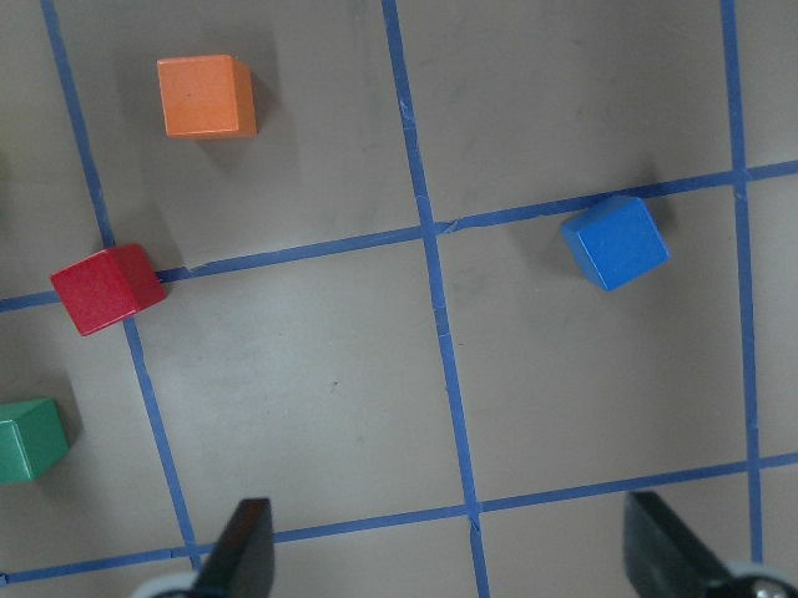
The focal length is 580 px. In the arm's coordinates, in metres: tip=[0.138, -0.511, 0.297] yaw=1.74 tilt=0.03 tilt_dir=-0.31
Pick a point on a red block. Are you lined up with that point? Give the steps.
Red block: pixel (104, 289)
Going straight down, the gripper lands at: (423, 319)
Gap right in the picture ≈ -0.223 m
Gap up in the picture ≈ 0.036 m
Picture right, in the arm's axes = (cos(yaw), sin(yaw)) = (cos(1.74), sin(1.74)) = (-0.168, 0.986)
Picture up, in the arm's axes = (-sin(yaw), cos(yaw)) = (-0.986, -0.168)
Move = gap right × picture right + gap up × picture up = -0.223 × (-0.168, 0.986) + 0.036 × (-0.986, -0.168) = (0.002, -0.226) m
Target = tip + move = (0.138, -0.511) + (0.002, -0.226) = (0.140, -0.737) m
Length of the move = √(0.002² + (-0.226)²) = 0.226 m
Lined up (within 0.02 m)? 0.226 ≥ 0.02, so no
